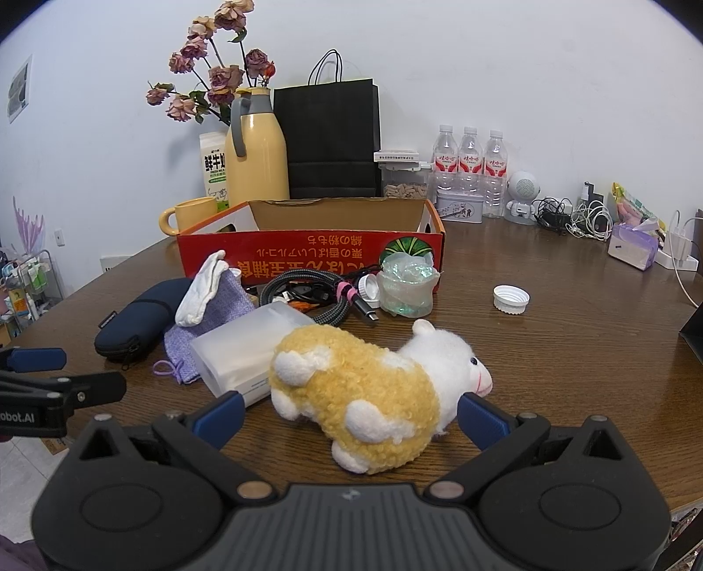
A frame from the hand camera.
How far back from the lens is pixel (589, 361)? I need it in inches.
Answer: Approx. 9.5 inches
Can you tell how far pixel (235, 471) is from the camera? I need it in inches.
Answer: Approx. 2.4 inches
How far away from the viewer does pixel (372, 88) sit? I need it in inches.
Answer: Approx. 23.0 inches
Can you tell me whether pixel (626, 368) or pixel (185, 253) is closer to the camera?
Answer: Pixel (626, 368)
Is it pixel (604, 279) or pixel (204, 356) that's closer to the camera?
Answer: Pixel (204, 356)
